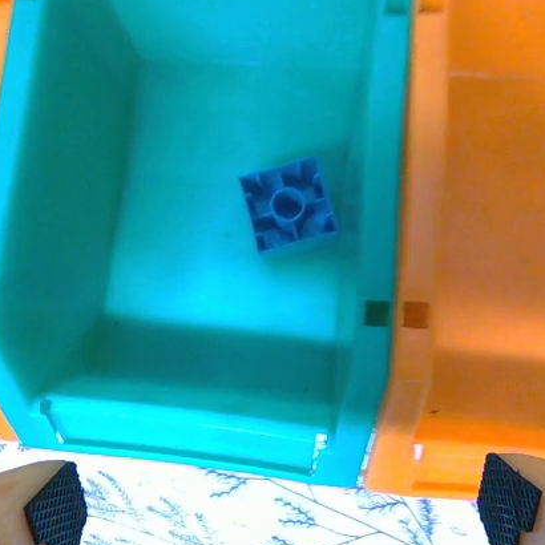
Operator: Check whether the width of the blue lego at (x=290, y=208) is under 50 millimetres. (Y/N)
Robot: Y
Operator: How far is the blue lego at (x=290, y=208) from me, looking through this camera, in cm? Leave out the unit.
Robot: 19.8
